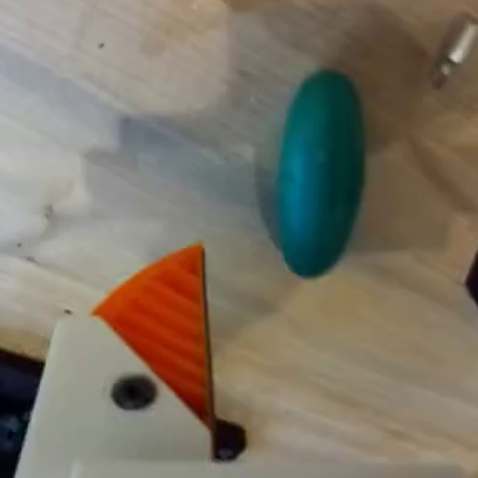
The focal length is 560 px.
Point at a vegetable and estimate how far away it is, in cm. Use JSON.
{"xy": [319, 170], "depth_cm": 21.2}
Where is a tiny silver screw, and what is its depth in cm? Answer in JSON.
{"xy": [458, 49], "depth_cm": 21.7}
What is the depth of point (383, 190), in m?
0.252
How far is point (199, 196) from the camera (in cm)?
24.8
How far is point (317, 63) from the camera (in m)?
0.217
